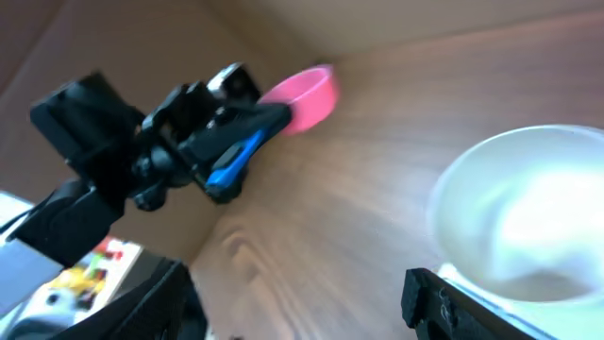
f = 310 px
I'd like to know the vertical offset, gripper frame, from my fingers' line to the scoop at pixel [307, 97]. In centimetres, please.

2.5 up

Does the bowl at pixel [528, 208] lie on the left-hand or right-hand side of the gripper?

right

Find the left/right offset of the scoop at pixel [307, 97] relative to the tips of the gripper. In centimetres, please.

0.5 right

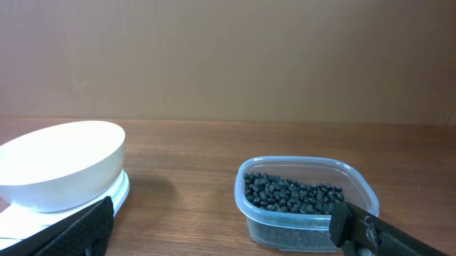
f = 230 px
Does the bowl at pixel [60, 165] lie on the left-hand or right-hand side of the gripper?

left

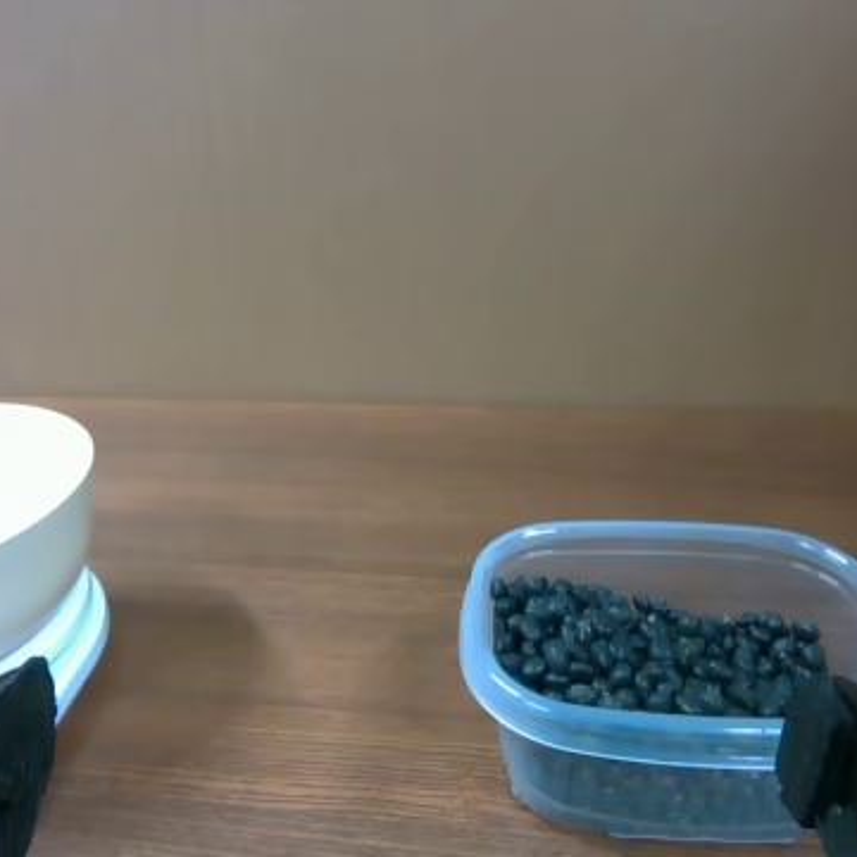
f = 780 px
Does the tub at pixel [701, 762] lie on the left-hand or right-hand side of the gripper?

right

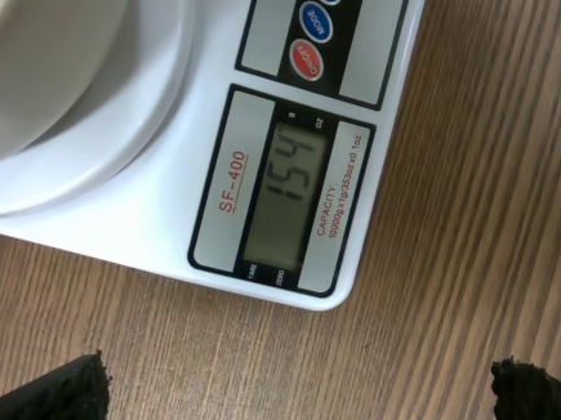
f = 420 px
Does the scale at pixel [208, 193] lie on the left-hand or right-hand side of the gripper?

left

